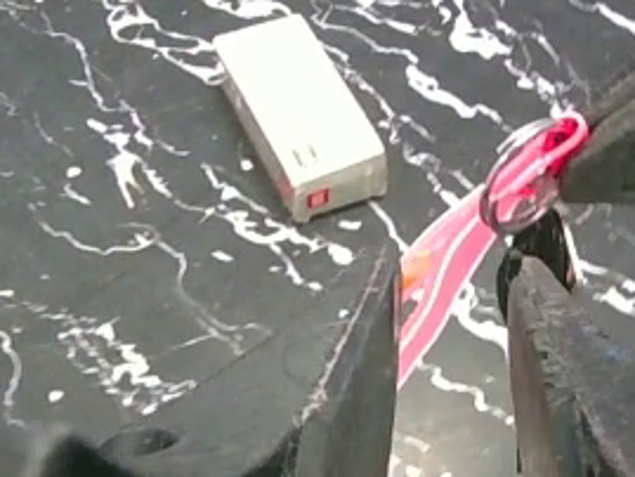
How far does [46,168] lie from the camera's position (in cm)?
51.7

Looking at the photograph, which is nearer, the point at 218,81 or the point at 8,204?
the point at 8,204

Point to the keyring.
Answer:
(534,159)

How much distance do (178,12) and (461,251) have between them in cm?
41.9

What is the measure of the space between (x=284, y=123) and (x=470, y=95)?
13.0cm

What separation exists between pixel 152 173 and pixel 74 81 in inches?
3.16

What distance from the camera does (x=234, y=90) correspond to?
522 mm

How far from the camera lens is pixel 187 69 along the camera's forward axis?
0.558 m

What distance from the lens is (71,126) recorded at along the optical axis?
53.3 cm

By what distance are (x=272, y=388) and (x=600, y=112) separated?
0.451ft

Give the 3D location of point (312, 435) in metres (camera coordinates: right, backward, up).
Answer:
(0.000, -0.081, -0.017)

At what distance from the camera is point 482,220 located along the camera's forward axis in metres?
0.205

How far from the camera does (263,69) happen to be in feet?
1.689

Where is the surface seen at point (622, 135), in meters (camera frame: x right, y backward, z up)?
(0.067, -0.197, 0.023)

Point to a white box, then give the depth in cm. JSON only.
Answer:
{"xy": [300, 112], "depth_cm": 50.0}

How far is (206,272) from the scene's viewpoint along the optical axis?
0.488 m

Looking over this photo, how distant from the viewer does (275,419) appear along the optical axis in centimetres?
8.6

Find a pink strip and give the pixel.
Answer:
(444,263)

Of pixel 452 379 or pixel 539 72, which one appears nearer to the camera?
pixel 452 379
